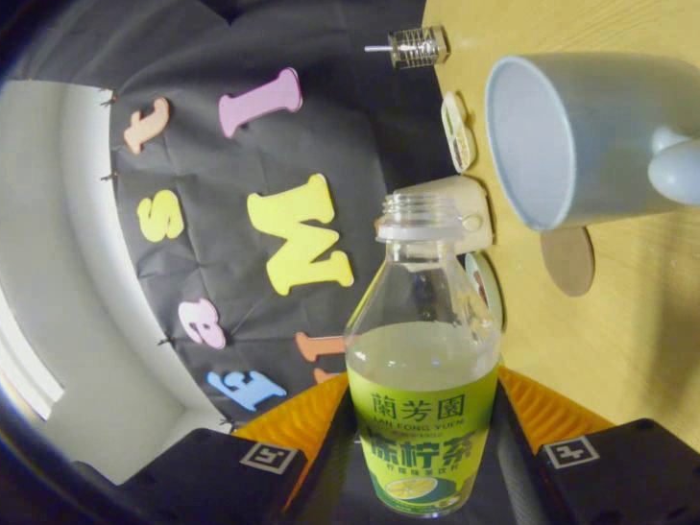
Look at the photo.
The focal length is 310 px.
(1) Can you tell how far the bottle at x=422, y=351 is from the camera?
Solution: 0.098m
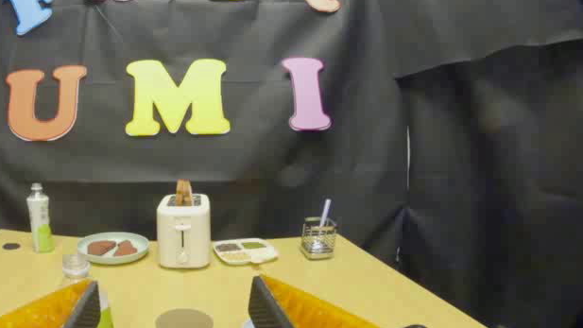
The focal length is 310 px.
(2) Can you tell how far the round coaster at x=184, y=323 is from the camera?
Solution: 0.389m
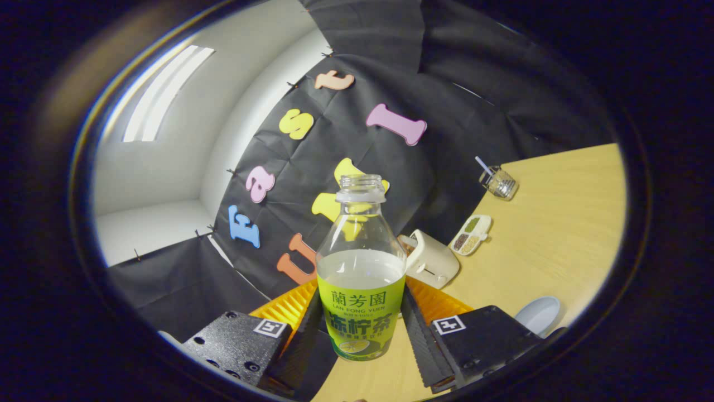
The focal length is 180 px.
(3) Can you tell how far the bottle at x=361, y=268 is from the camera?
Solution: 0.095m
